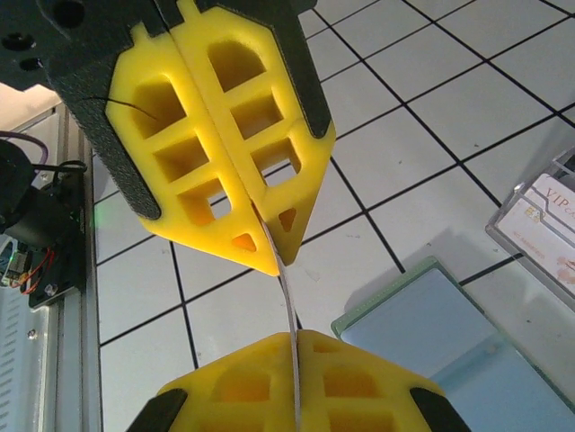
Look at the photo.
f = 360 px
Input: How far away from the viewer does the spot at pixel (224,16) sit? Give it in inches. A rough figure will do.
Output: Depth: 3in.
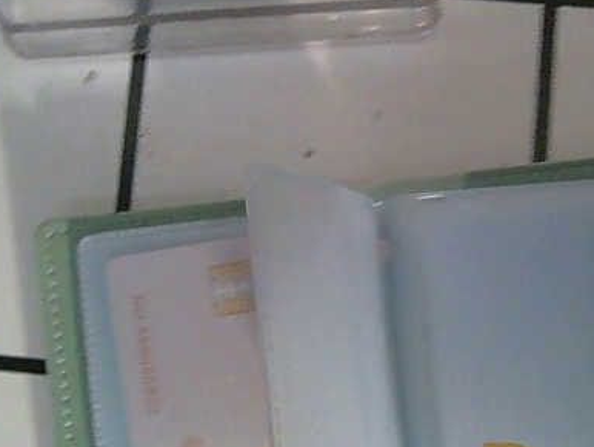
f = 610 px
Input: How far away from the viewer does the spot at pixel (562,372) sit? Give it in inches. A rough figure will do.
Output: Depth: 5in.
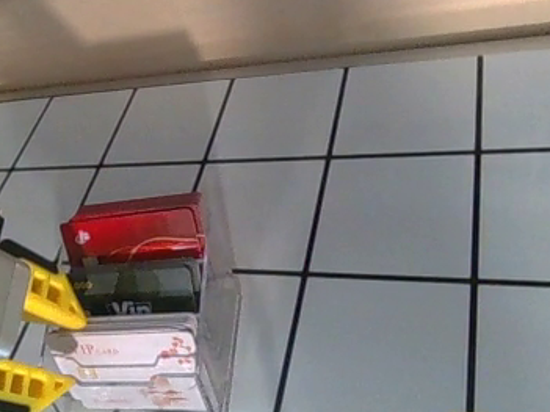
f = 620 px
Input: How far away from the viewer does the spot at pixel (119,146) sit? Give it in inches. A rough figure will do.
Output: Depth: 21in.
